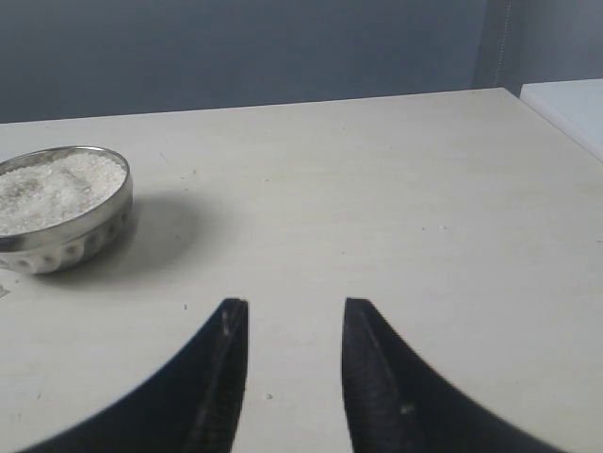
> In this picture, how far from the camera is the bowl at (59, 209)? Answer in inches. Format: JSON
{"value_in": 14.8}
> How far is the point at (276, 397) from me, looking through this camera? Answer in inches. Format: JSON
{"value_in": 11.7}
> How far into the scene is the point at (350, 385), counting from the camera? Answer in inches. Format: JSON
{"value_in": 4.2}
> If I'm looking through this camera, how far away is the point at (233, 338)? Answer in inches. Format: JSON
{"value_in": 3.7}
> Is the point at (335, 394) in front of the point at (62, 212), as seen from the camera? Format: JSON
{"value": true}
